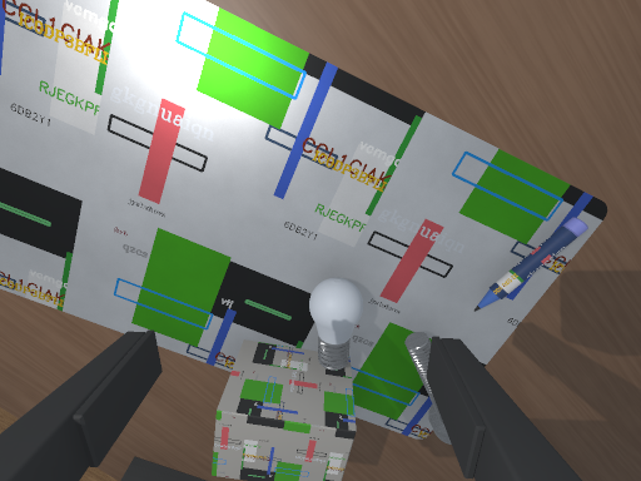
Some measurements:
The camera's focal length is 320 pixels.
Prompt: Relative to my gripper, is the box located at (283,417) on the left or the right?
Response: left

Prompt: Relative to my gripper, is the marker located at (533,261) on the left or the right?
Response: right

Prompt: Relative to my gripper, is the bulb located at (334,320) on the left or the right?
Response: right

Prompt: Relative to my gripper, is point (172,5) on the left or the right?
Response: left

